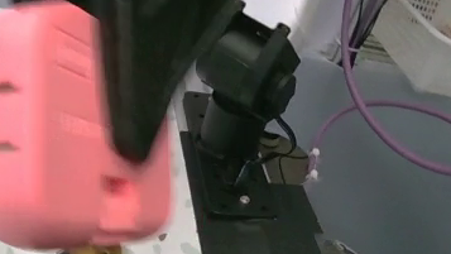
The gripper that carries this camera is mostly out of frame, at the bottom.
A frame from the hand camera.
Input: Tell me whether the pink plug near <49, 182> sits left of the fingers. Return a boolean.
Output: true
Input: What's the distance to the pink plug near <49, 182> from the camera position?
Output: 10.2cm
